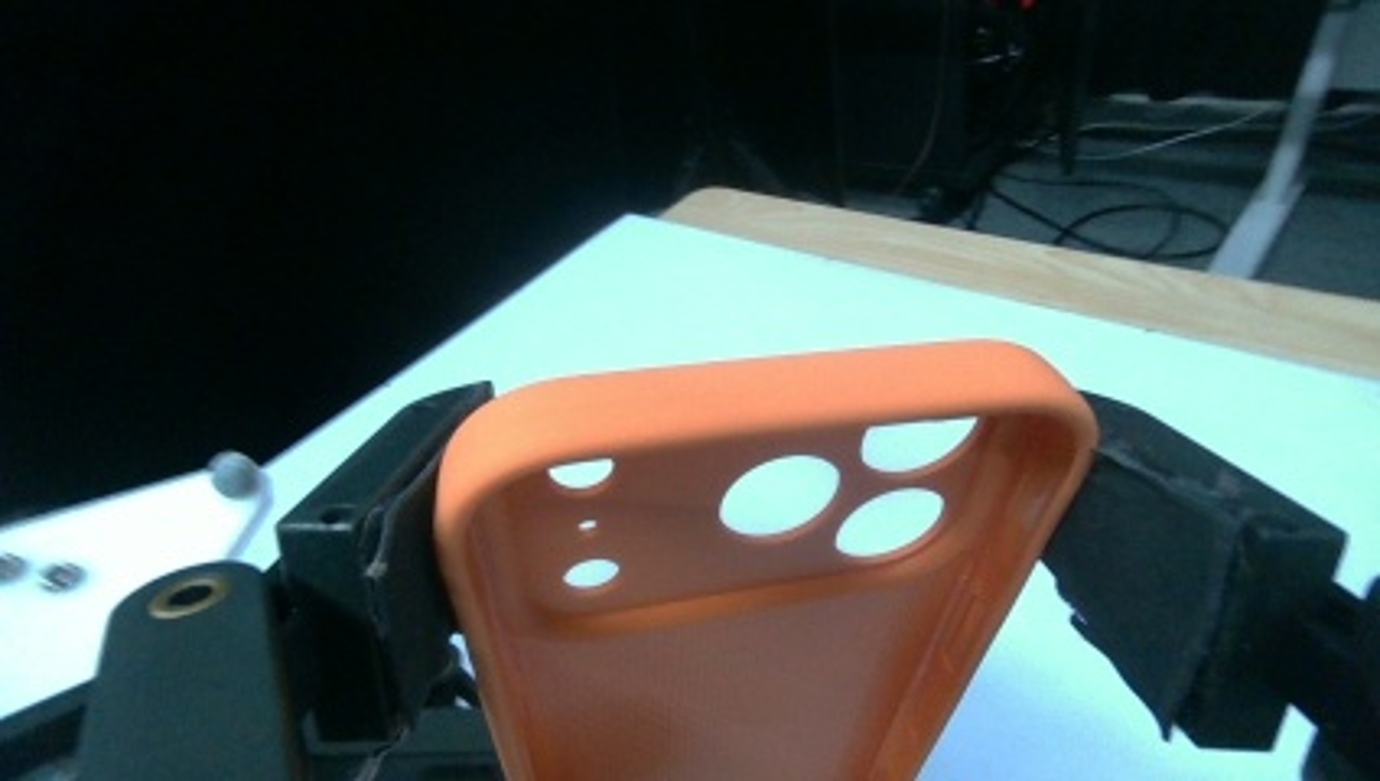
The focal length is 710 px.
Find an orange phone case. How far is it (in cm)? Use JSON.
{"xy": [707, 645], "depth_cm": 10.0}
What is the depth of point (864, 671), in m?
0.119
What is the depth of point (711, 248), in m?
0.538
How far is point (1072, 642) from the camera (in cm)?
26.3
